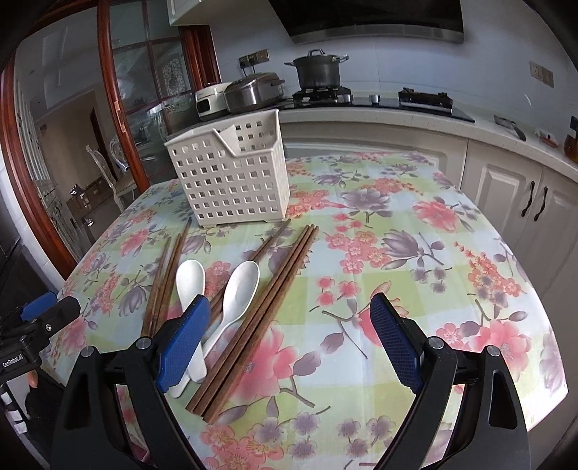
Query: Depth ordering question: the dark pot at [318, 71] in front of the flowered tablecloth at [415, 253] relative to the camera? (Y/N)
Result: N
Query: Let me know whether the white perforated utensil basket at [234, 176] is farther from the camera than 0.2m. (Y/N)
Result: Y
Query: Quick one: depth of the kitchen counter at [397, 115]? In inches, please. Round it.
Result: Around 20in.
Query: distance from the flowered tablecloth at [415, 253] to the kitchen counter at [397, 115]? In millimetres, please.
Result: Straight line: 491mm.
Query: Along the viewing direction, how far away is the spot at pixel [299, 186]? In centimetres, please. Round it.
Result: 41cm.
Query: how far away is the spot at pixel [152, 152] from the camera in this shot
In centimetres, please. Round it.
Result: Maybe 126cm.
